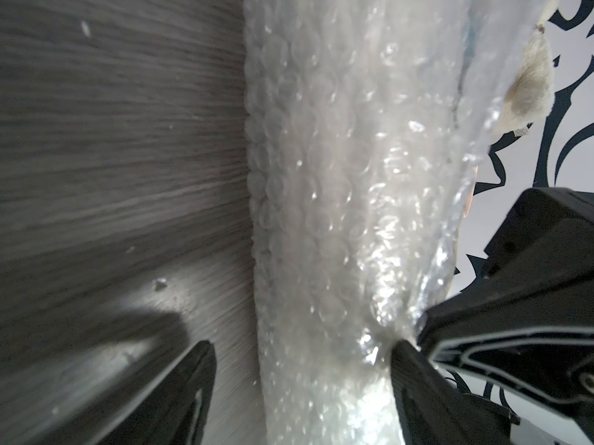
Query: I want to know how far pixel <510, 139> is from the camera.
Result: 51.0 centimetres
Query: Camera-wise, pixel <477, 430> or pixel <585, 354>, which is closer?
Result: pixel <477, 430>
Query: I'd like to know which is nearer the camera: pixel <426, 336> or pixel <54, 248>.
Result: pixel <54, 248>
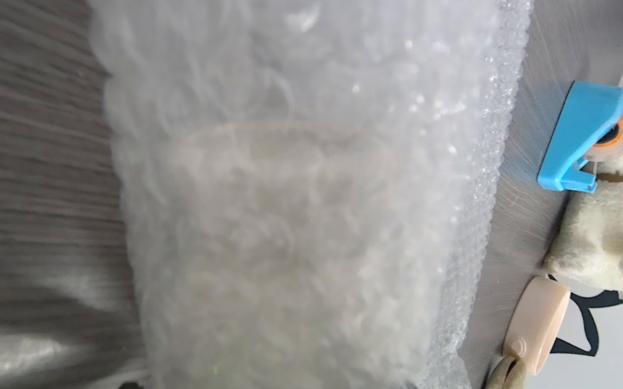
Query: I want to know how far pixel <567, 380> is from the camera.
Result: 64.4 centimetres
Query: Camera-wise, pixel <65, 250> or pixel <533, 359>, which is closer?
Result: pixel <65, 250>
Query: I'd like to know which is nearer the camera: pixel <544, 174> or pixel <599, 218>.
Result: pixel <544, 174>
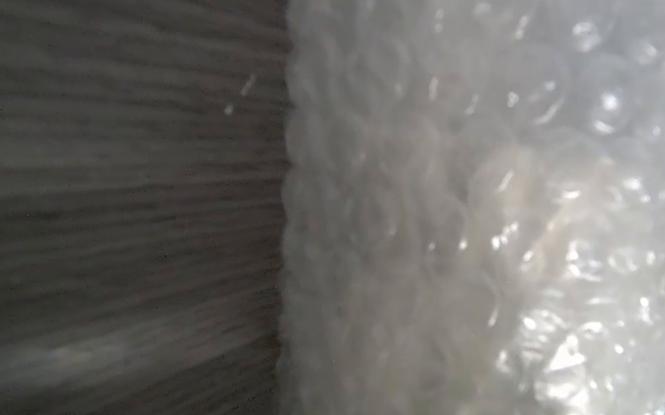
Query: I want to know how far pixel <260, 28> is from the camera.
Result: 8.1 centimetres
